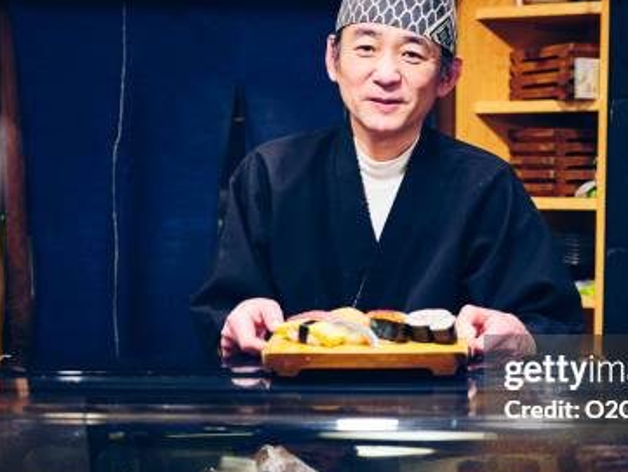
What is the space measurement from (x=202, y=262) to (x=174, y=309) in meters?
0.28

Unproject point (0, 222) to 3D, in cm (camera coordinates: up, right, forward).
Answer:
(7, -152, 515)

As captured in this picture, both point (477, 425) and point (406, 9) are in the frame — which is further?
point (406, 9)

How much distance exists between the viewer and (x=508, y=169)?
3.30m

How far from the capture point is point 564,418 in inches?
71.7

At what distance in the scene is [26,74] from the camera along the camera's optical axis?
16.8ft

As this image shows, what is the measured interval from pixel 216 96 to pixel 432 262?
7.11 feet

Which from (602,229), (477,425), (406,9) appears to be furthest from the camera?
(602,229)

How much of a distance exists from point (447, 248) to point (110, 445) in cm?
152

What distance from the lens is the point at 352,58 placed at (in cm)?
310

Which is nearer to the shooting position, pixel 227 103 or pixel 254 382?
pixel 254 382

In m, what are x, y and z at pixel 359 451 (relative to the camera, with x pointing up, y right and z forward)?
(-0.38, 0.08, 1.81)

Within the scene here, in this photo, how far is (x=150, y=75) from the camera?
5079 mm

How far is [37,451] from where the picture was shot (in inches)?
75.3

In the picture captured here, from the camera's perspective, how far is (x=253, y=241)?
3.28 m

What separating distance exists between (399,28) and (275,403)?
5.09ft

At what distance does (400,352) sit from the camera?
2.03 metres

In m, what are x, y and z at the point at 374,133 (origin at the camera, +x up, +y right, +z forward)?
(0.31, 0.19, 3.16)

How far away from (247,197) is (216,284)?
1.14 feet

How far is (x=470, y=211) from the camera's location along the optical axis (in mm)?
3188

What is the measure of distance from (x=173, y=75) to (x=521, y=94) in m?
1.68

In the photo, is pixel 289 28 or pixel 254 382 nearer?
pixel 254 382

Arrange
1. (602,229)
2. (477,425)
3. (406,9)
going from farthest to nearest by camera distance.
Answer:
(602,229) > (406,9) > (477,425)
